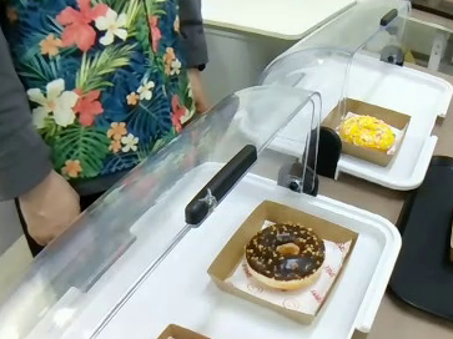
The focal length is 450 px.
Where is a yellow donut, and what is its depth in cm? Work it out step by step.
Pixel: (366, 131)
Endpoints: (341, 127), (395, 137)
Apparent size = sqrt((395 - 341)**2 + (137 - 127)**2) = 55 px
Real size ~ 9.1 cm
Distance from the camera = focal length * real size / apparent size = 450 * 9.1 / 55 = 74.5 cm
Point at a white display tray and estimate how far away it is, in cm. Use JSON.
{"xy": [413, 92], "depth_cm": 92.1}
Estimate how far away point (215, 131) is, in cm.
42.1
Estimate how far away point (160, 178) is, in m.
0.368
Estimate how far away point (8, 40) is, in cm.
44.7
